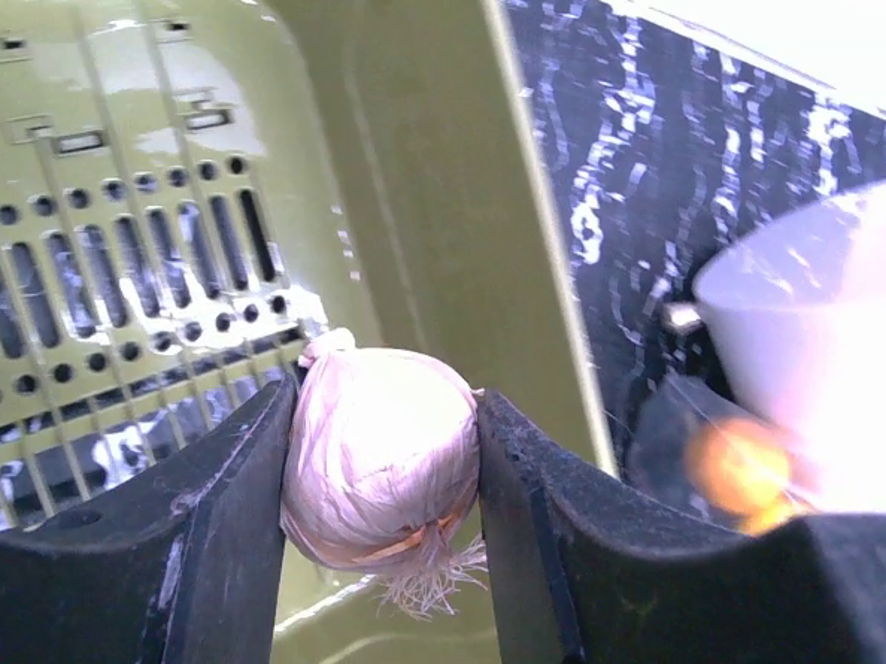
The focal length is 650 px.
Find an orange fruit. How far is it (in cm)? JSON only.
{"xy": [736, 455], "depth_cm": 41.0}
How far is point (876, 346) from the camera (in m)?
0.349
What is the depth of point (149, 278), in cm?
32.0
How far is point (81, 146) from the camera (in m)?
0.306
